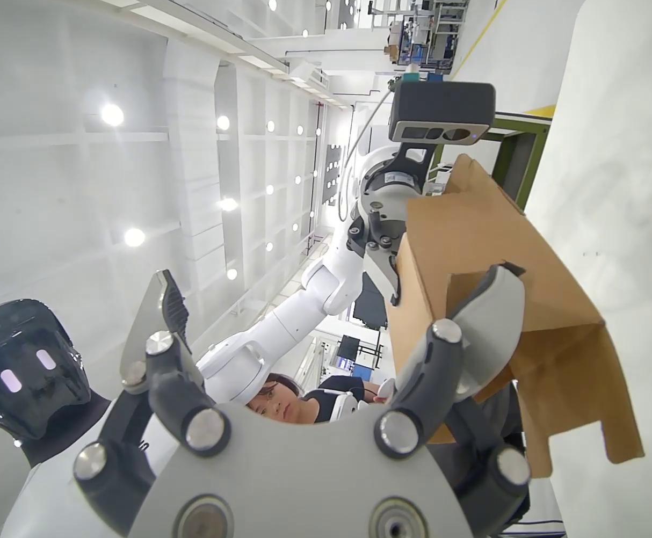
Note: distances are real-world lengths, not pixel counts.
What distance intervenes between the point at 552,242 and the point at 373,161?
307 mm

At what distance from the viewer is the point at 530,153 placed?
0.712 meters

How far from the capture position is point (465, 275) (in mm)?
138

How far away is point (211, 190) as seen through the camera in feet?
13.539

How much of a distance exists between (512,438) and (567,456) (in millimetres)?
319

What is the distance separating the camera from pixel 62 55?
2.171 m

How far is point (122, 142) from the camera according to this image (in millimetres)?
2981

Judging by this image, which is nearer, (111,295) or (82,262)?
(82,262)

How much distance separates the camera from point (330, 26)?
13.274ft

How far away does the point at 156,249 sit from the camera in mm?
3730

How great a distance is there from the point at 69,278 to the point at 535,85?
185.66 inches

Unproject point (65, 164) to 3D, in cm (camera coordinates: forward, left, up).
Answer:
(252.1, 295.2, 116.9)

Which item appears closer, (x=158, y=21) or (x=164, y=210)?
(x=158, y=21)

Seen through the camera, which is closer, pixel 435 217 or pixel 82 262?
pixel 435 217

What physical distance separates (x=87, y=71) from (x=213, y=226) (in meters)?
2.545

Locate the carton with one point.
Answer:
(515, 260)

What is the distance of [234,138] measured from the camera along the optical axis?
4.166 m

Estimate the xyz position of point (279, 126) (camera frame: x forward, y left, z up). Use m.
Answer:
(4.954, 0.958, 2.920)
